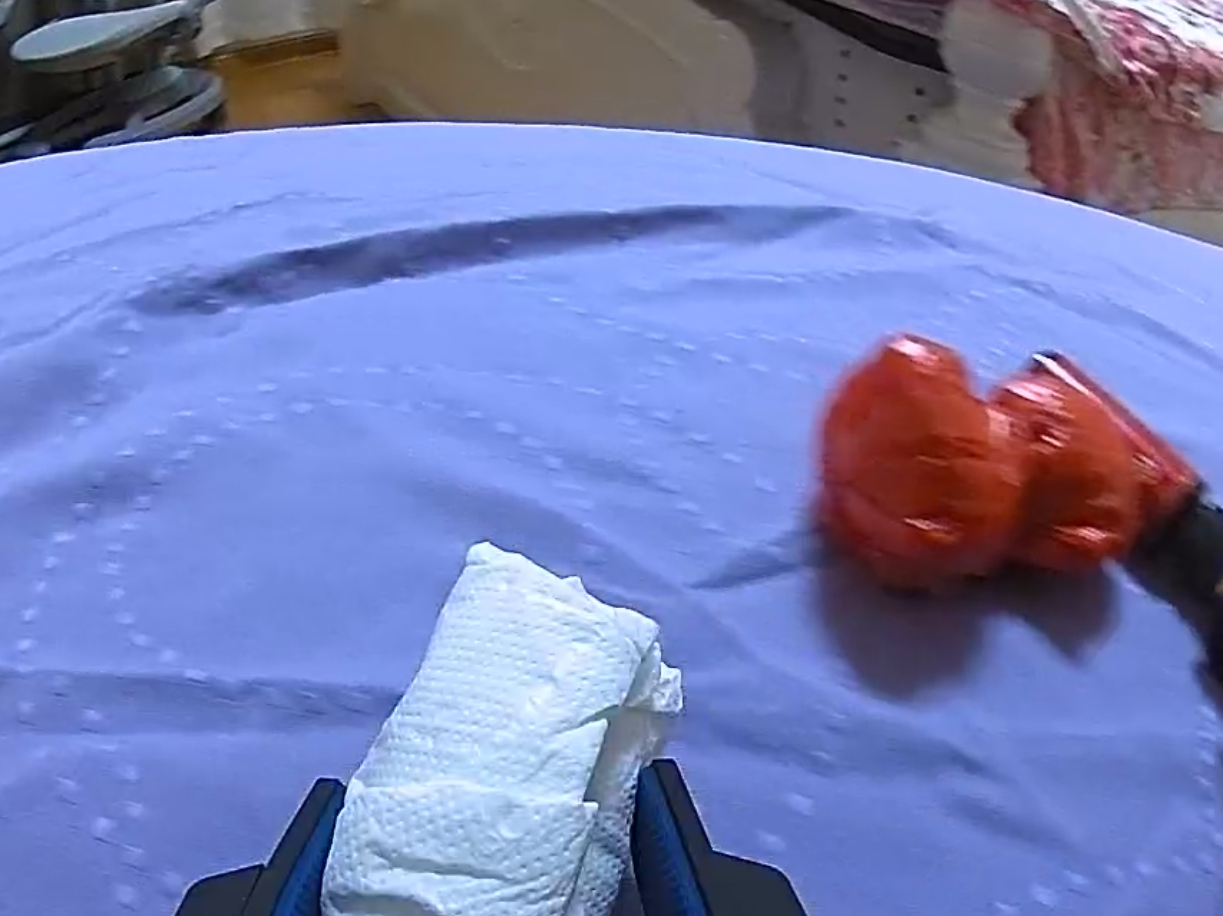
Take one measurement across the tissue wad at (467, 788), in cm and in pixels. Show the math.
Actual size ≈ 3.4 cm
Opposite edges: (369, 751), (628, 850)
Size in the image = √((628 − 369)² + (850 − 751)²) = 277 px
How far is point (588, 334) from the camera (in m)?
0.22
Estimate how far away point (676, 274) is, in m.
0.24
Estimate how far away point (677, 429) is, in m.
0.19
